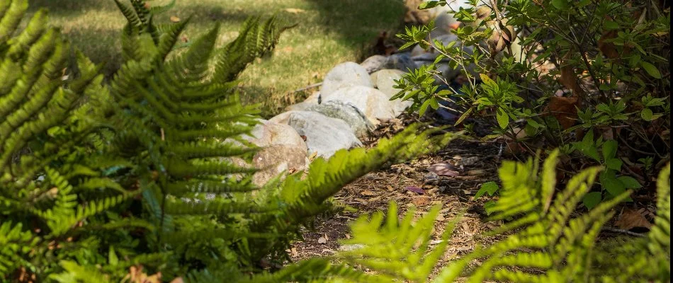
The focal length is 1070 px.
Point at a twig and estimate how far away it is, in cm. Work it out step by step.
Location: (623, 231)
Edges: (601, 228), (645, 235)
Span in pixels = √((645 - 601)² + (235 - 228)²) = 45 px
Real span ≈ 9.8 cm
Depth = focal length · real span / span in pixels = 1070 · 9.8 / 45 = 233.0 cm
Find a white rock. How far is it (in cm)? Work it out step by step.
Location: (320, 131)
Edges: (277, 115), (360, 146)
Span in pixels = √((360 - 277)² + (146 - 115)²) = 89 px
Real span ≈ 25.5 cm
Depth = focal length · real span / span in pixels = 1070 · 25.5 / 89 = 306.6 cm
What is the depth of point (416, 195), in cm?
271.1
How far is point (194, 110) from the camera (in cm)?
144.4
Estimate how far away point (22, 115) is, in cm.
142.3
